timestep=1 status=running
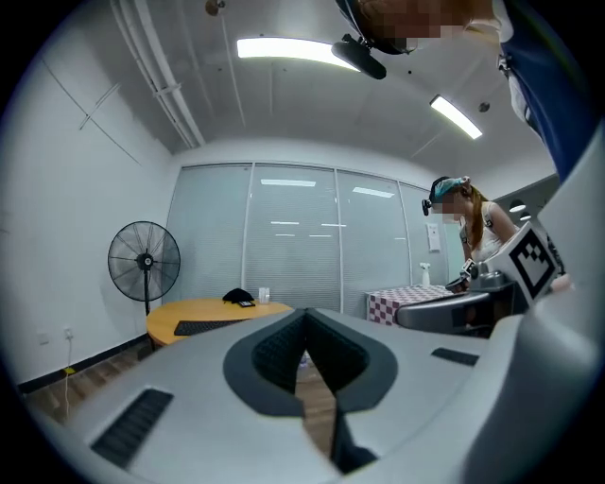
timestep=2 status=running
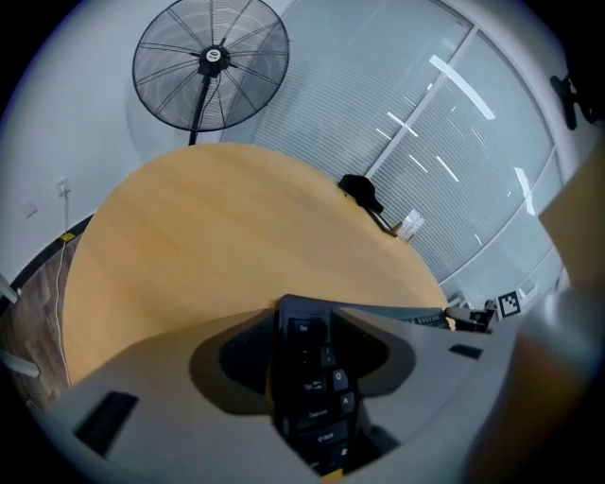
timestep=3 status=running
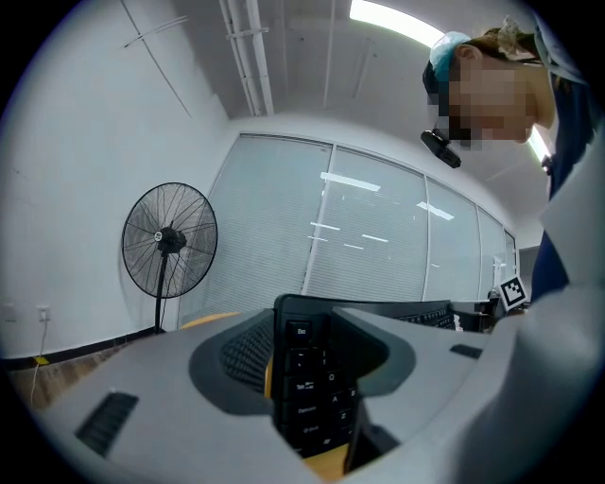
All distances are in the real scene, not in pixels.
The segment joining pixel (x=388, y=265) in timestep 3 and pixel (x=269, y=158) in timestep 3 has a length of five feet.
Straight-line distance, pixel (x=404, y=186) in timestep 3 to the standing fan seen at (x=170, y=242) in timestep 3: seven feet.
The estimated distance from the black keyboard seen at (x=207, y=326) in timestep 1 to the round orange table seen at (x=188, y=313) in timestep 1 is one foot.
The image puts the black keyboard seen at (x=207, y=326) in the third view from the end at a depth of two feet.
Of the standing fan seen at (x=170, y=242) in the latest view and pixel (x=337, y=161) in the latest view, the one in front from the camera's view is the standing fan seen at (x=170, y=242) in the latest view.
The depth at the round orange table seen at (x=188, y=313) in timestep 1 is two feet.
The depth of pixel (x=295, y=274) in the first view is five feet.
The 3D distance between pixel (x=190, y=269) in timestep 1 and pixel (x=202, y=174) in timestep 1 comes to four feet.
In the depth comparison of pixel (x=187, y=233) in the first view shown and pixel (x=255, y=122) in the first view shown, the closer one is pixel (x=187, y=233) in the first view shown.
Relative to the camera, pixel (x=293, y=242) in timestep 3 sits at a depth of four feet.
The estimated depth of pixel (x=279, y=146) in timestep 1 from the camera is six feet.
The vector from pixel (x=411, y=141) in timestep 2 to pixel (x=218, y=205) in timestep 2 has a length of three feet.
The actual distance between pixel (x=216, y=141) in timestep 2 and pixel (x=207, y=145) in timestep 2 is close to three feet.
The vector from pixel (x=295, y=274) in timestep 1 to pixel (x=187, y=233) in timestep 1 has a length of five feet.
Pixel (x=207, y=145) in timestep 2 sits one foot from the camera.
